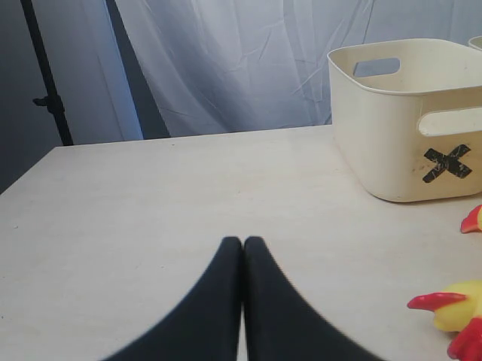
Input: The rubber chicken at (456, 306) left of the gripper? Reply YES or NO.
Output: NO.
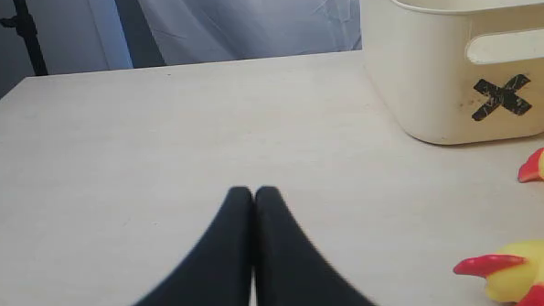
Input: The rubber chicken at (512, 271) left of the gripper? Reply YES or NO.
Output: NO.
